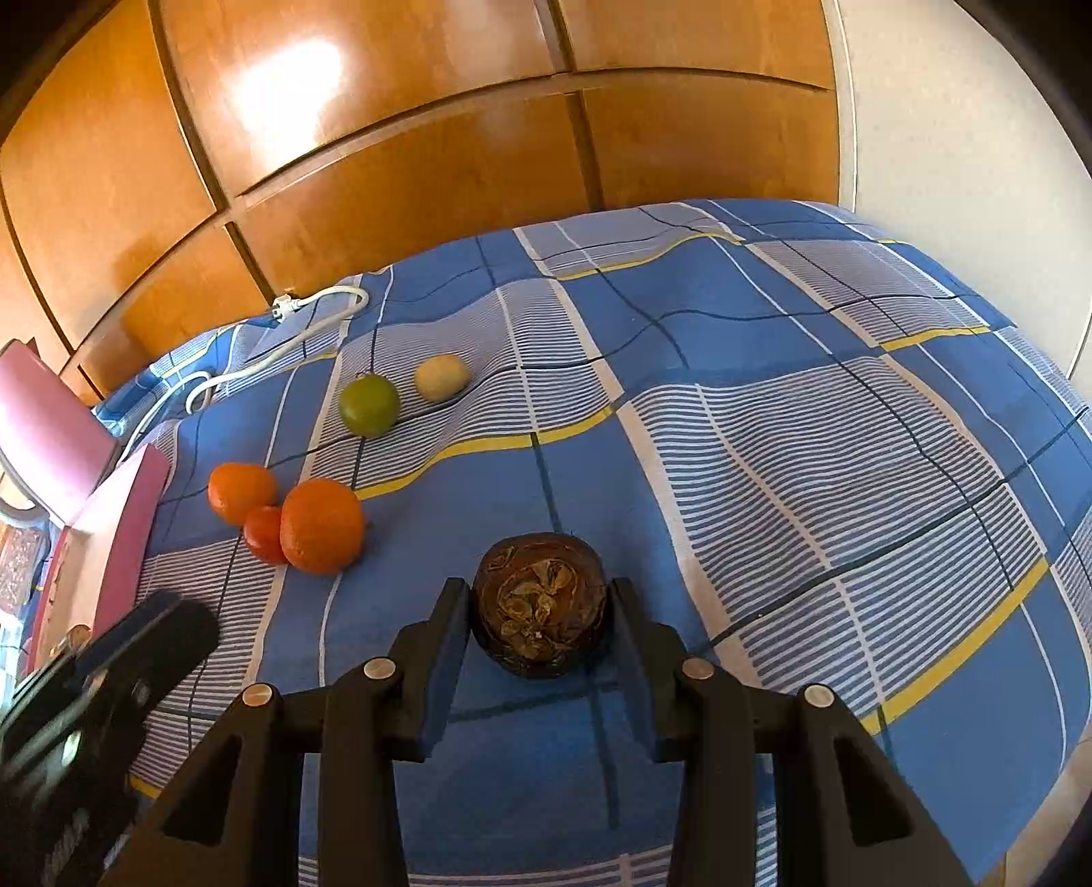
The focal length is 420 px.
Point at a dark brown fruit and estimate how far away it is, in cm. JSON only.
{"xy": [540, 589], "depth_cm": 10.7}
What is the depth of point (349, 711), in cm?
6.2
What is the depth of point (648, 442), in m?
0.152
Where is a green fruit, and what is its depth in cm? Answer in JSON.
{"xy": [369, 398], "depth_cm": 19.8}
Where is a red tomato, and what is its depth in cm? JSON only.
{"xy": [263, 522], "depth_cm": 15.7}
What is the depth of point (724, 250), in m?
0.252
